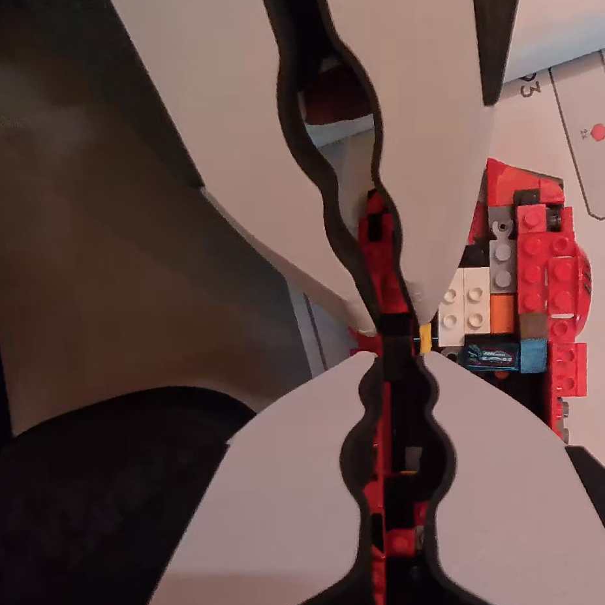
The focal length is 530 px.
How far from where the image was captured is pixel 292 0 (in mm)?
148

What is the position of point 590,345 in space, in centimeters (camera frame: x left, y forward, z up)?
(-9.5, 15.7, -1.4)

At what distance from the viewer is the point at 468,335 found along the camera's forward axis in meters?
0.154

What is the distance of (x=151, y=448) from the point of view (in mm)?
185

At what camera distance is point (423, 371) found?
11.3 centimetres

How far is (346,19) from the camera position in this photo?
0.107m

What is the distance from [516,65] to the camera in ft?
0.553

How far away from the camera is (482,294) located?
156 millimetres

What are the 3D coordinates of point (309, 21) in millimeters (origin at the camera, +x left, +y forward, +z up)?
(-5, 157, 72)

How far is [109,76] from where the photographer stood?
119 millimetres

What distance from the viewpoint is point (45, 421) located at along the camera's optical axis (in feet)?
0.687

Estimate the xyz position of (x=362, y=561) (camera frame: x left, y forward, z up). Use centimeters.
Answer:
(-0.9, 6.8, -3.6)
